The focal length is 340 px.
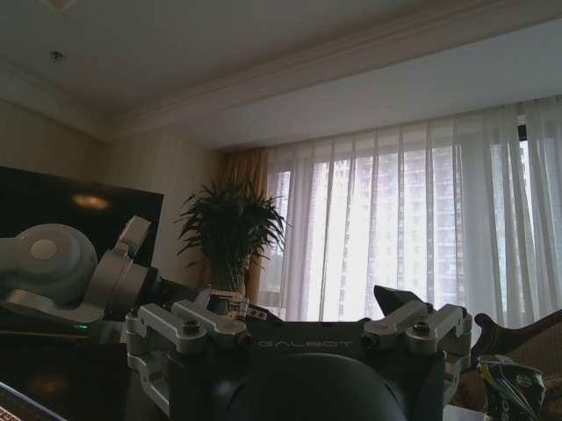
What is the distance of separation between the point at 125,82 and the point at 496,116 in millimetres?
2685

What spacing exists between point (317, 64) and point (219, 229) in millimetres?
1200

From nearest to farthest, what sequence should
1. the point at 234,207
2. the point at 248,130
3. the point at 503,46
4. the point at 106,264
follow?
1. the point at 106,264
2. the point at 503,46
3. the point at 234,207
4. the point at 248,130

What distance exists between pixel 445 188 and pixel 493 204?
0.304 metres

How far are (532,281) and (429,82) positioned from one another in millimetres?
1289

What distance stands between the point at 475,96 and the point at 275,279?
6.368ft

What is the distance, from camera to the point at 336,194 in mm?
2774

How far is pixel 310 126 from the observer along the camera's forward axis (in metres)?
2.627

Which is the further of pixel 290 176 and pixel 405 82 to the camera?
pixel 290 176

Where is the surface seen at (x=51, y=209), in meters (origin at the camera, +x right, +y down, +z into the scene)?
(-1.502, -0.025, 2.266)

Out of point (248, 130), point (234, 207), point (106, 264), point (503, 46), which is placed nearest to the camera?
point (106, 264)

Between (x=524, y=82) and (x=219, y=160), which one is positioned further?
(x=219, y=160)

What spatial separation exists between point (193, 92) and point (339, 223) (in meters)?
1.512

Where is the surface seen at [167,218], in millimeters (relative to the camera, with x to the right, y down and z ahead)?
(-905, 48, 2823)

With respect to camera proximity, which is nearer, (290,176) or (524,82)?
(524,82)

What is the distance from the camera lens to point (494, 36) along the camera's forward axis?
158.6cm

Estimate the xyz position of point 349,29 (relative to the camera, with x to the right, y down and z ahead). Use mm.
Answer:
(405, -1046, 1945)

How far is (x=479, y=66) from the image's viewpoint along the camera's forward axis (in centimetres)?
179.3

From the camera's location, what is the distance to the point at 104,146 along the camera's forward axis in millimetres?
3222

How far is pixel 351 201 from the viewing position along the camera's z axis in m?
2.684

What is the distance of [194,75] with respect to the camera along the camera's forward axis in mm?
2482

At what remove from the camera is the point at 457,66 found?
180.4 cm

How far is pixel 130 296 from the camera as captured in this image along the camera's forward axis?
0.393 m
